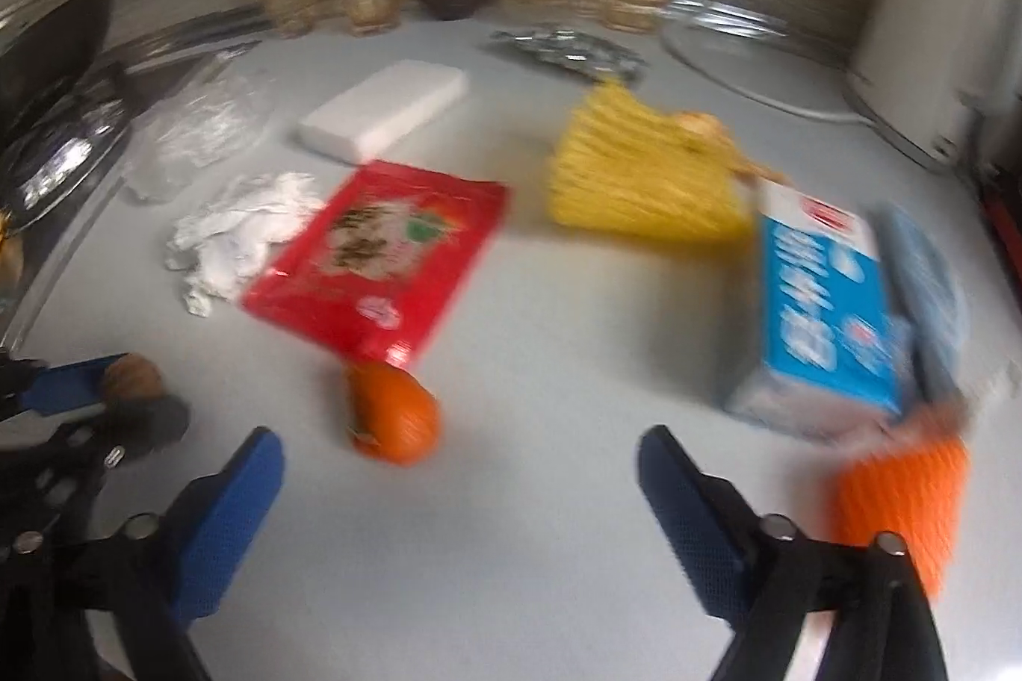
Q: Width across the small orange at (395, 415), please.
A: 2.9 cm
Q: Can you measure the small orange at (395, 415) to the white foam block at (404, 95)?
A: 21.0 cm
Q: Say which is more distant from the camera: the red snack wrapper at (367, 284) or the small orange at (395, 415).
A: the red snack wrapper
